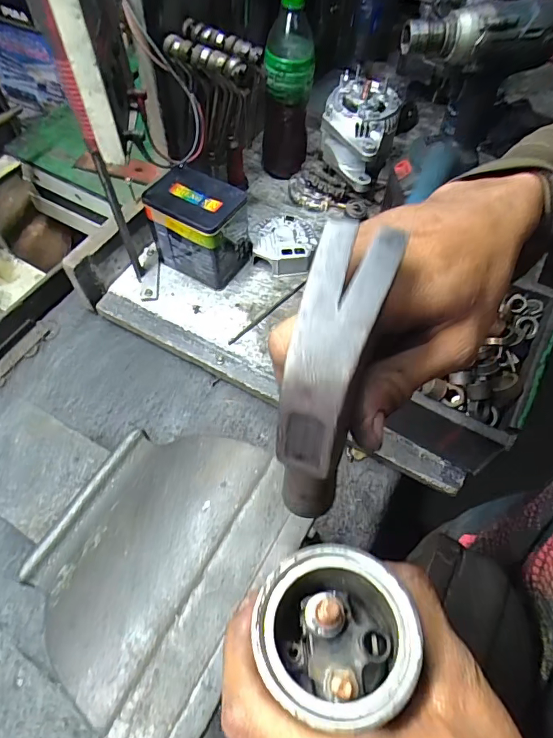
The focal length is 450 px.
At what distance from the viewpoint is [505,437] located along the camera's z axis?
0.480 m

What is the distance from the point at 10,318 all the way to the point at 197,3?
0.499 meters

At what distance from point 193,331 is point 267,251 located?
0.172 m

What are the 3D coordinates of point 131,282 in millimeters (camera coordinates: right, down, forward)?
(-229, -136, 709)

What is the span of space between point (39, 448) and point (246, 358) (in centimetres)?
29.6

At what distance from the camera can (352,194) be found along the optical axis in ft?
2.597

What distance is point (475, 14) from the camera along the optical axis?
1.566 ft

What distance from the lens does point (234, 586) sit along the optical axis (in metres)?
0.275

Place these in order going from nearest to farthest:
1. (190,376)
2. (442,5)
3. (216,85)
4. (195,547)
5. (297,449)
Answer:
(297,449) → (195,547) → (216,85) → (190,376) → (442,5)

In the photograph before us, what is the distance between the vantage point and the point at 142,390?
66.6 centimetres

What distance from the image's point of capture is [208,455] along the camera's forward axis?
33.9cm

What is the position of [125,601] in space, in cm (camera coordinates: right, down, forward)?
(-9.5, 14.7, 28.3)

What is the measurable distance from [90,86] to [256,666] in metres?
0.467

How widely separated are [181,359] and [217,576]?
442mm

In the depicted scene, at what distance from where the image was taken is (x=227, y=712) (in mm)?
157

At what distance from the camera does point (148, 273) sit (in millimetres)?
710

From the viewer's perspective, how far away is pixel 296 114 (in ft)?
2.415

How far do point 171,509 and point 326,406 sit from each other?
195 mm

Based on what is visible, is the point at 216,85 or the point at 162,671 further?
the point at 216,85

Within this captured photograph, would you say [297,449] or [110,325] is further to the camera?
[110,325]

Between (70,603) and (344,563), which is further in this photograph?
(70,603)

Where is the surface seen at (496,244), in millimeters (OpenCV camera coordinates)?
(97, -55, 199)

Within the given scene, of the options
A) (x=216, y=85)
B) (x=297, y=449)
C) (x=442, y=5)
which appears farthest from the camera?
(x=442, y=5)
